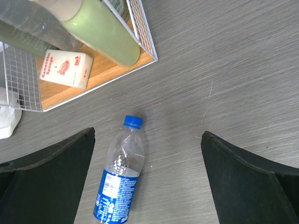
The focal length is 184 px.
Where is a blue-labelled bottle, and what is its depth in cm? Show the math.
Pixel: (120, 179)
Opposite edges: (104, 166), (139, 175)
Span in the image = √((139 - 104)² + (175 - 166)²) = 36 px
Actual span ≈ 5.8 cm
Distance from the camera = focal length · actual span / span in the image = 184 · 5.8 / 36 = 29.6 cm
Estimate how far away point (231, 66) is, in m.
0.289
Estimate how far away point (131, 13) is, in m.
0.272
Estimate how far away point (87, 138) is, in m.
0.135
